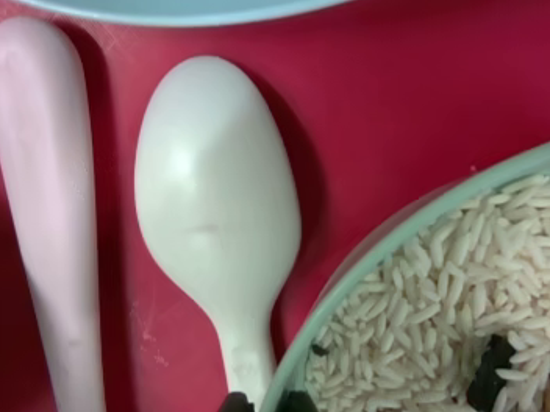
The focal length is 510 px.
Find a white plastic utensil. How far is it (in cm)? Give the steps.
Pixel: (217, 209)
Edge pixels: (151, 254), (297, 212)
Span in the image = sqrt((297 - 151)^2 + (254 - 212)^2) = 152 px
Real span: about 3.1 cm
Distance = focal length * real span / span in the image = 510 * 3.1 / 152 = 10.4 cm
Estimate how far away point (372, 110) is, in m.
0.095
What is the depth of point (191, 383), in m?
0.124
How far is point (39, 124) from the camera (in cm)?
10.2
